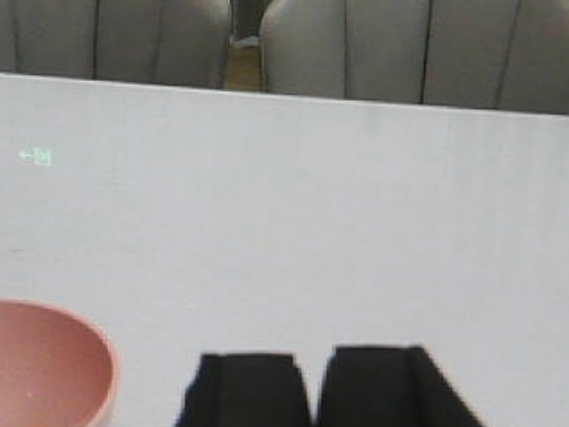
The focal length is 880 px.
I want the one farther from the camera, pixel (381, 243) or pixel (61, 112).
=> pixel (61, 112)
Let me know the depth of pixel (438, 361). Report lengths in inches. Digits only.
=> 18.8
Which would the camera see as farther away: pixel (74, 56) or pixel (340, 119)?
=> pixel (74, 56)
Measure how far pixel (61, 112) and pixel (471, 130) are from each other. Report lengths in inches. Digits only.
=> 15.3
